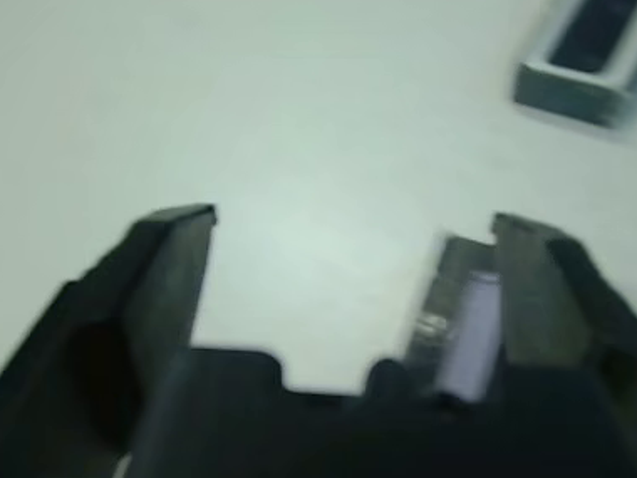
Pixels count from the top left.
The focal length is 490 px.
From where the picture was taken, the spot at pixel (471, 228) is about twenty-one centimetres away.
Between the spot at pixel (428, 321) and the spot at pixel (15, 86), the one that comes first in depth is the spot at pixel (428, 321).
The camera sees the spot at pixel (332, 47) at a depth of twenty-eight centimetres.
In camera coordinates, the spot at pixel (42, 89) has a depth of thirty-two centimetres.
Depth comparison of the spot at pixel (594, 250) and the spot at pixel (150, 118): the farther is the spot at pixel (150, 118).
